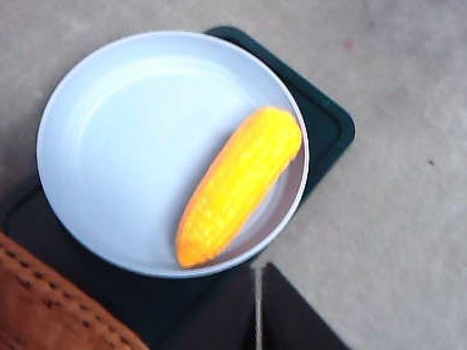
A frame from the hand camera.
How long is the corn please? 14 cm
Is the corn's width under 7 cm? yep
